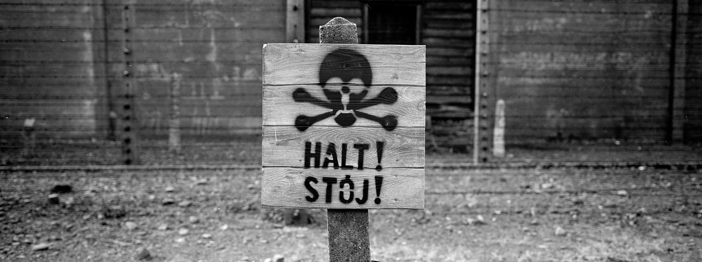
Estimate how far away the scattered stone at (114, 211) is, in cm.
340.4
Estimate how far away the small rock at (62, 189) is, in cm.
389.3
